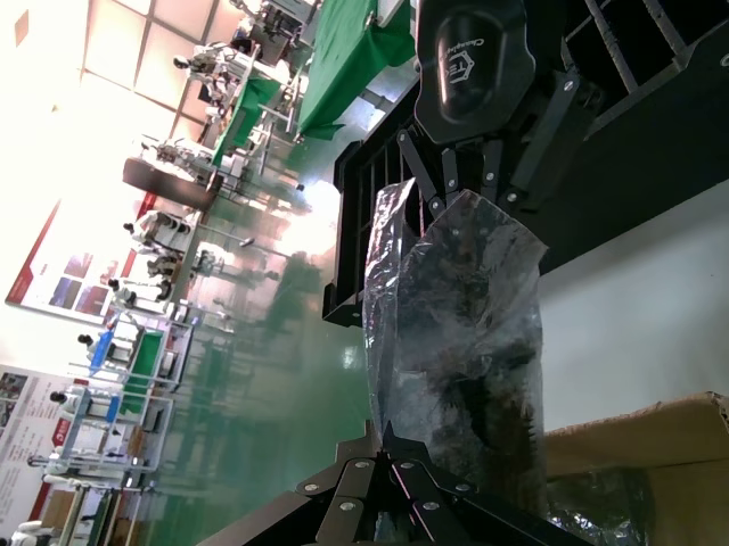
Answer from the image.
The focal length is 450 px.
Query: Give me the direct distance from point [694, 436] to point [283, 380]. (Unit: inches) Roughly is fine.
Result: That's roughly 123 inches.
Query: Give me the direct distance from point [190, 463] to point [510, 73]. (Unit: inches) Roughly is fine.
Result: That's roughly 205 inches.
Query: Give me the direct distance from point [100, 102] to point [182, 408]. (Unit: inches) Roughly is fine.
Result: That's roughly 198 inches.
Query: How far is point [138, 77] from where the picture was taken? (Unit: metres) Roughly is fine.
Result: It's about 6.98 metres away.
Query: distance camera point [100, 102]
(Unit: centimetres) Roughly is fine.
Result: Estimated at 707 centimetres.
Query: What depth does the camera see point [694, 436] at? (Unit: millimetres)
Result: Estimated at 301 millimetres.
